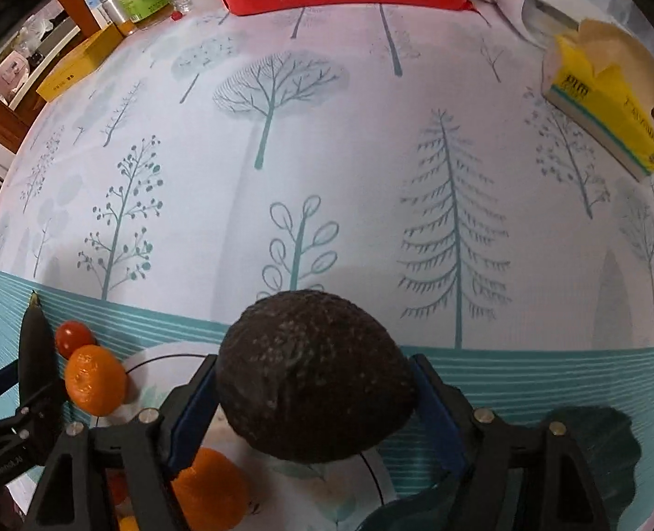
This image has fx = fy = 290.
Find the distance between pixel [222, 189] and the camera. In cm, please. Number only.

14.9

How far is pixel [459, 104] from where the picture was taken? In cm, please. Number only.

15.5

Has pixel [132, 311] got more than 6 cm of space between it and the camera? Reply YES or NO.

YES

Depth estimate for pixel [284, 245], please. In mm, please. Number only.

136

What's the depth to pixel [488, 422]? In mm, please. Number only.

65

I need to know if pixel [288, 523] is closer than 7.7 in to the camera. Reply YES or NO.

YES

